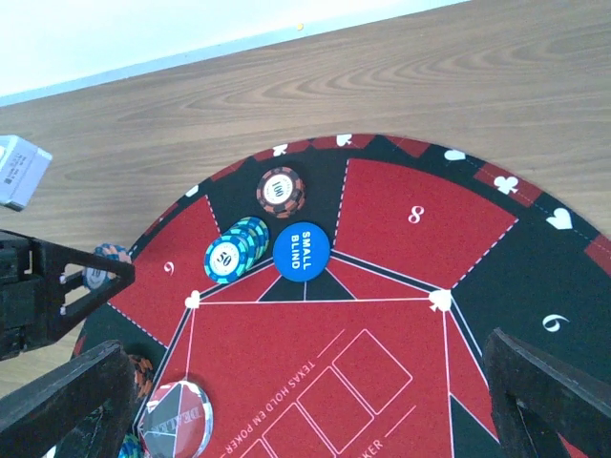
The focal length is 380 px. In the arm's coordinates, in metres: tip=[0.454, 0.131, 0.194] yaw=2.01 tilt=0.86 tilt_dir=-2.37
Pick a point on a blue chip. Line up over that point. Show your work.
Blue chip: at (302, 248)
Where the gripper would land: (402, 360)
Error right in the image ≈ -0.071 m
Error up in the image ≈ 0.085 m
Image right, in the arm's axes = (cos(yaw), sin(yaw)) = (cos(2.01), sin(2.01)) = (-0.425, 0.905)
Image up, in the arm's axes = (-sin(yaw), cos(yaw)) = (-0.905, -0.425)
Move = error right × image right + error up × image up = -0.071 × (-0.425, 0.905) + 0.085 × (-0.905, -0.425) = (-0.047, -0.100) m
Target = tip + move = (0.454, 0.131) + (-0.047, -0.100) = (0.407, 0.031) m
Length of the move = √((-0.047)² + (-0.100)²) = 0.110 m
Lined up already (within 0.02 m)? 0.110 ≥ 0.02, so no
